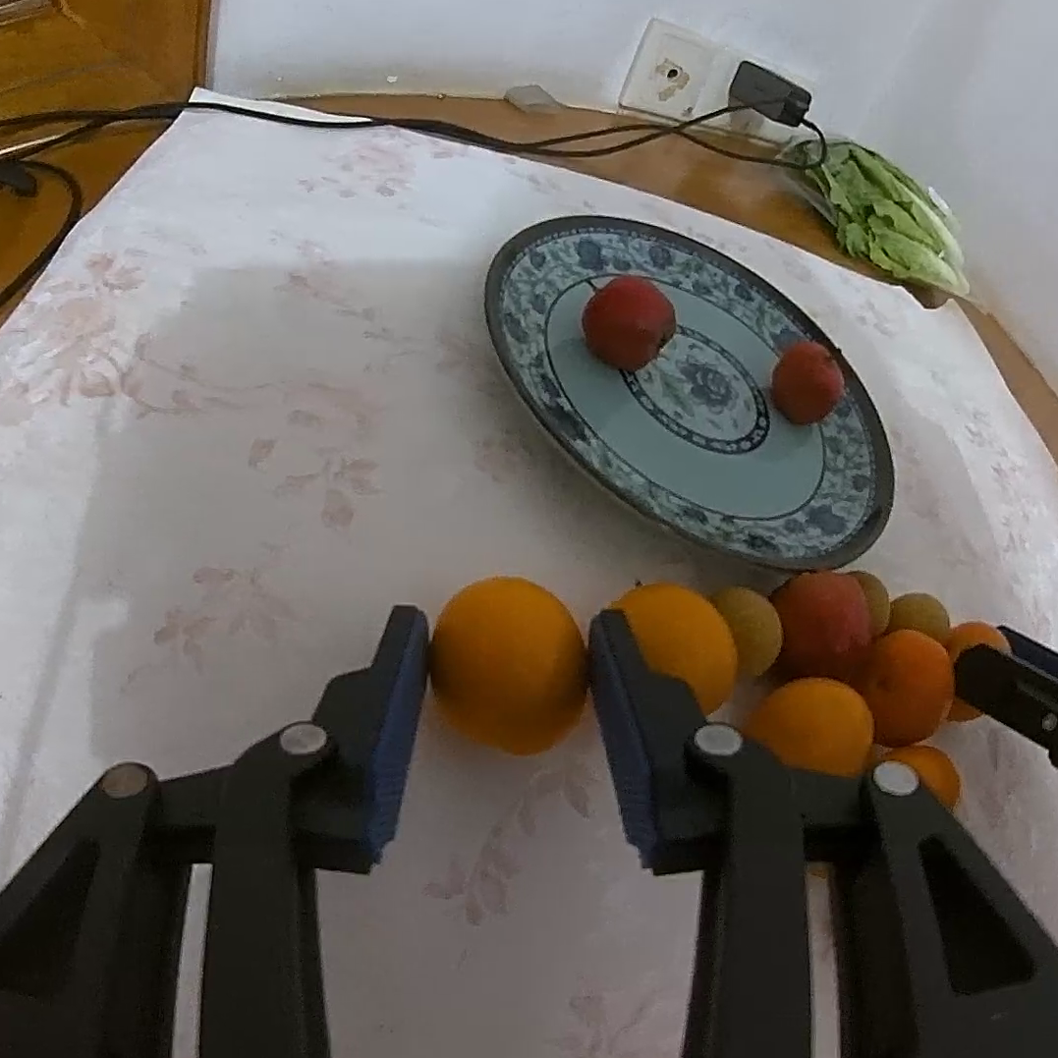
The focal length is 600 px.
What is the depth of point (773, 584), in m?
0.176
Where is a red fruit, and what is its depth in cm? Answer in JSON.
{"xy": [628, 320], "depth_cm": 19.2}
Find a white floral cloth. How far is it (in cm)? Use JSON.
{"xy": [246, 426], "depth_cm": 15.7}
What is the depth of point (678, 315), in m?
0.245
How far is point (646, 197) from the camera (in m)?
0.339
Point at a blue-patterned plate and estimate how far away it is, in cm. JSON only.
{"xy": [688, 440], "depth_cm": 19.9}
